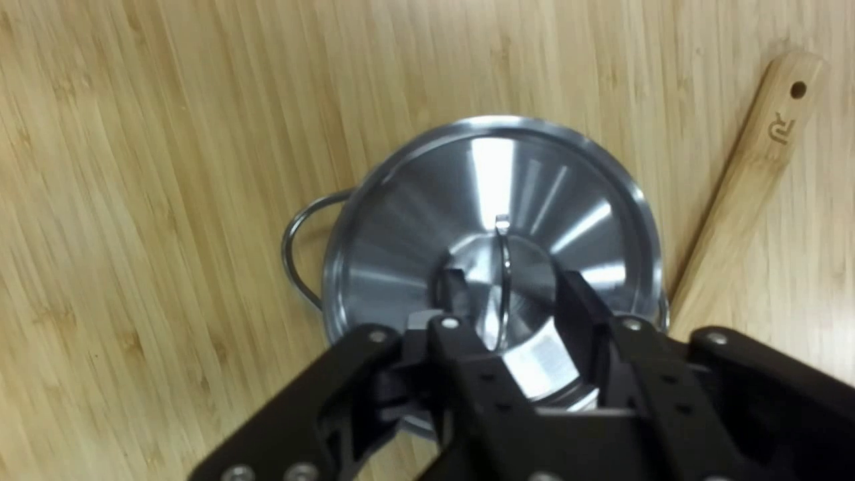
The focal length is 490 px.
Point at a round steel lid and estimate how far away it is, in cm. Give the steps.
Position in the image: (499, 182)
Opposite edges: (346, 204), (660, 295)
Span in the image = sqrt((660 - 346)^2 + (295 - 204)^2) = 327 px
Physical span ≈ 11.8 cm
Distance = focal length * physical span / span in the image = 490 * 11.8 / 327 = 17.7 cm
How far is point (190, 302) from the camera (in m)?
0.23
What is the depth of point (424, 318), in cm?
14.0
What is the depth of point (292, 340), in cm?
23.7
